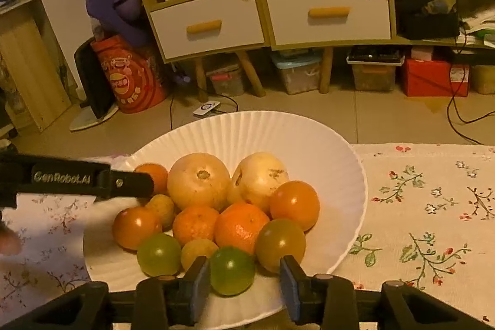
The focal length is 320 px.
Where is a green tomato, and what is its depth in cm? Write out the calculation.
Position in the image: (232, 270)
Endpoints: (230, 246), (234, 296)
Size in the image = √((234 - 230)² + (296 - 246)²) = 50 px
Physical size ≈ 2.8 cm
Distance from the camera = focal length · physical size / size in the image = 320 · 2.8 / 50 = 17.9 cm
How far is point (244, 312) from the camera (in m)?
0.158
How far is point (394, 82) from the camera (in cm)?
95.8
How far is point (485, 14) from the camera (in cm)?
67.8
